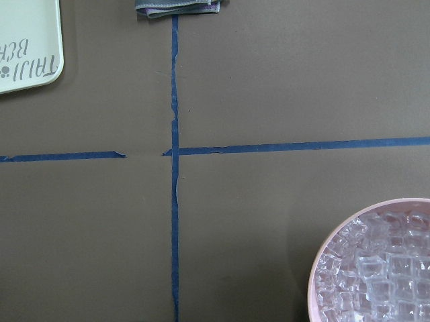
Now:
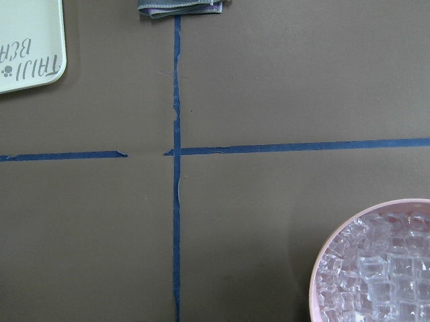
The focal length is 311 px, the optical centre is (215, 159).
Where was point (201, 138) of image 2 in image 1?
[199, 138]
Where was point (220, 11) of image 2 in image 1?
[218, 10]
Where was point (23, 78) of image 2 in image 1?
[21, 79]
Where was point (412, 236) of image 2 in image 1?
[410, 235]
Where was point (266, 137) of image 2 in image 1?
[264, 136]
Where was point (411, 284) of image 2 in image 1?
[410, 283]
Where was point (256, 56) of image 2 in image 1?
[254, 55]
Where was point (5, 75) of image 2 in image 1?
[2, 76]
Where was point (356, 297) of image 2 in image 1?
[355, 297]
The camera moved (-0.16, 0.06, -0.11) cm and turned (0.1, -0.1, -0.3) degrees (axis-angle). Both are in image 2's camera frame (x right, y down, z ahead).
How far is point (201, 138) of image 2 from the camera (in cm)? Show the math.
Same point in image 1: (199, 138)
Lens distortion: small
With the camera's turn undone = (199, 138) rotated by (-0.1, 0.1, 0.3) degrees = (200, 138)
Parallax in x = 200 − 201 = -1 px, too small to triangulate
Depth by eye ≈ 43.6 cm
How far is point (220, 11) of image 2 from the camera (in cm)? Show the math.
Same point in image 1: (218, 10)
Lens distortion: small
With the camera's turn undone = (218, 10) rotated by (-0.1, 0.1, 0.3) degrees = (219, 11)
Parallax in x = 219 − 220 = -1 px, too small to triangulate
Depth by eye ≈ 44.7 cm
